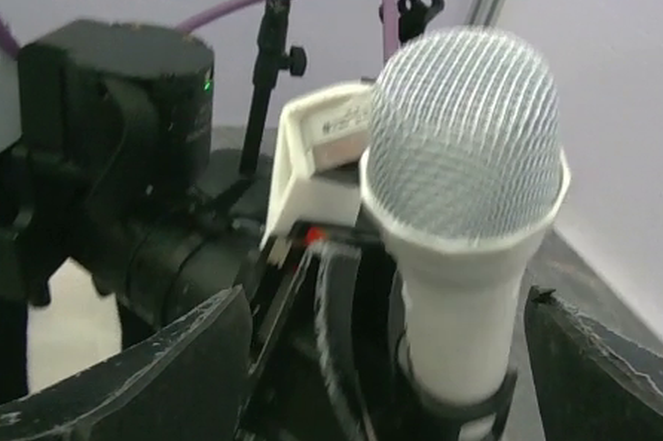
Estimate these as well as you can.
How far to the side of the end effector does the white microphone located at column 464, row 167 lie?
Right by 17 mm
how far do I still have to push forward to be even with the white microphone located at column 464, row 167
16 mm
